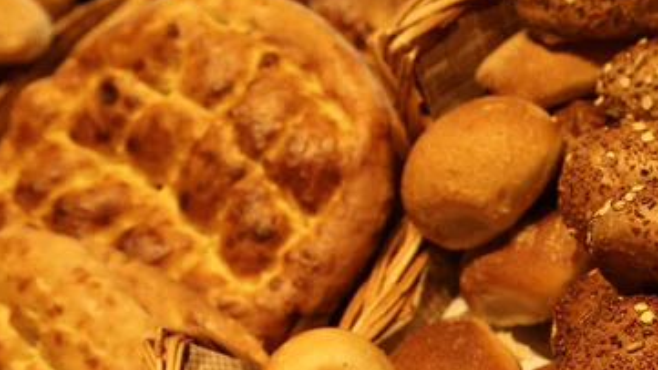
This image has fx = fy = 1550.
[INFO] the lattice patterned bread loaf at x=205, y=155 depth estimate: 38.0in
